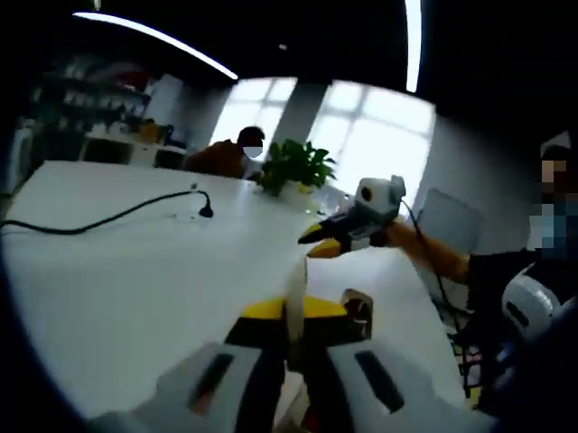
> distance camera the spot at <410, 270>
Use inches.
Around 21.9 inches
> Tell me whether the spot at <237, 75> is closer to the camera than the spot at <330, 286>.
No
> Range to the spot at <256, 300>, in inches?
Around 8.6 inches
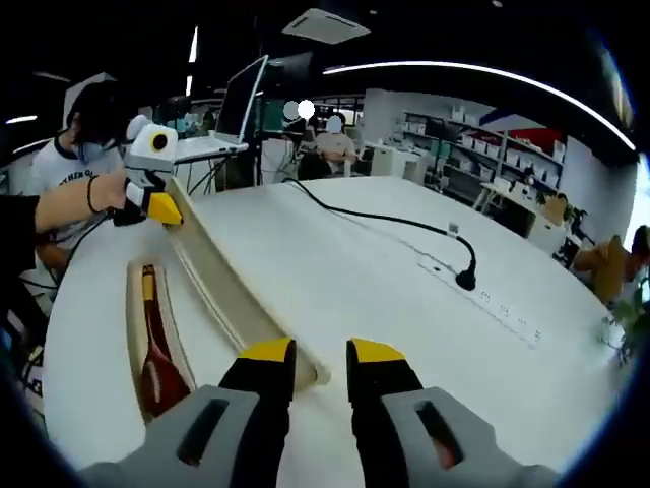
> distance camera the spot at <468, 190>
Use inches.
Around 137.2 inches
> Tell me whether the spot at <224, 194> is closer to the camera than the spot at <284, 168>.
Yes
> Range to the spot at <193, 360>, in inches?
Around 5.6 inches
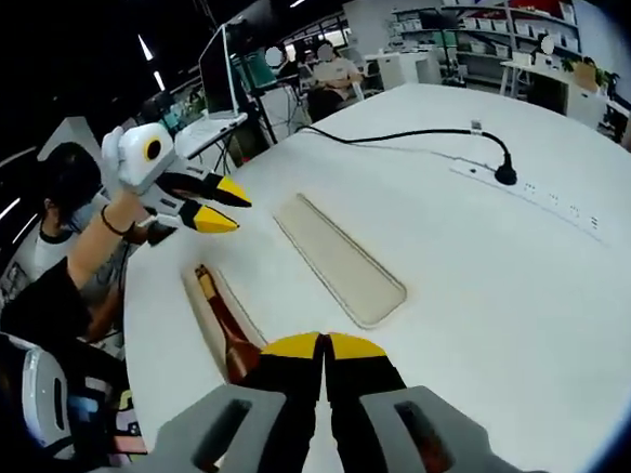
> distance camera the spot at <352, 197>
Use inches.
Around 9.3 inches
> Tell me whether the spot at <137, 249> is closer to the camera than the spot at <463, 355>.
No
> Range to the spot at <405, 371>, in inches?
Around 4.2 inches
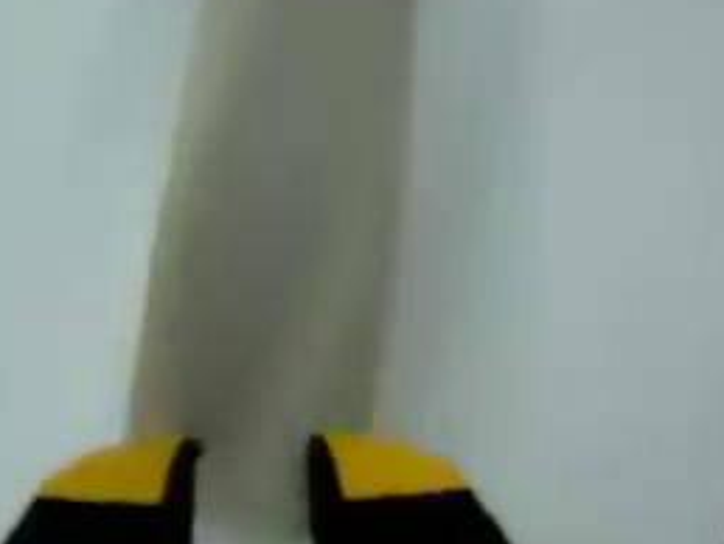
> distance camera the spot at <453, 175>
Use inches.
Around 6.6 inches
> Tell me whether the spot at <51, 405> is closer to the camera than the spot at <475, 295>.
Yes
> Range to the spot at <551, 4>, in inches?
Around 7.1 inches
